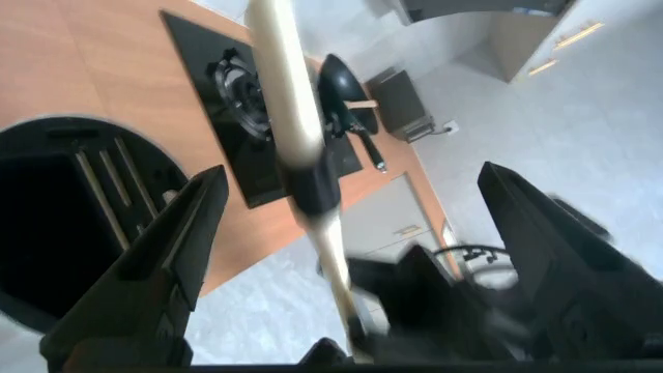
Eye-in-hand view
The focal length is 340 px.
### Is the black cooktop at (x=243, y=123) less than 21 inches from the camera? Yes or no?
No

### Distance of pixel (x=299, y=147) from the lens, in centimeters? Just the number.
10.7

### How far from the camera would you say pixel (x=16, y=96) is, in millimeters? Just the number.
350

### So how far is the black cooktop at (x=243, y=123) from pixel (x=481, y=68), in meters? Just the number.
1.927

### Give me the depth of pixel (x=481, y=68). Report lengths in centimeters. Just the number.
212.3

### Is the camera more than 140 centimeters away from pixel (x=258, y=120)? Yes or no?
No

